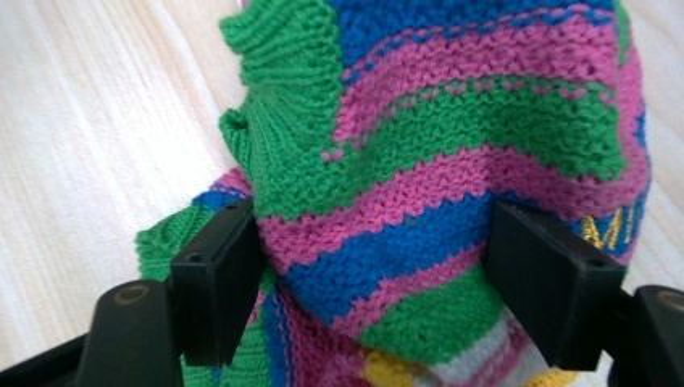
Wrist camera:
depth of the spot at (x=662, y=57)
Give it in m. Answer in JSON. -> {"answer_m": 0.119}
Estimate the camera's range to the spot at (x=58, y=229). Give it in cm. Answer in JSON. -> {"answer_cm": 11.9}
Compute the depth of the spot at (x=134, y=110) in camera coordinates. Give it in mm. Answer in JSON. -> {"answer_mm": 123}
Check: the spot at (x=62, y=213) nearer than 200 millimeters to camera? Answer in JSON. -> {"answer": true}
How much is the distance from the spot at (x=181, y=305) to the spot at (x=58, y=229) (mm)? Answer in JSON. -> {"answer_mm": 85}
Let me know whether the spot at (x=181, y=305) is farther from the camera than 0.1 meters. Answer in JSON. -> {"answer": false}
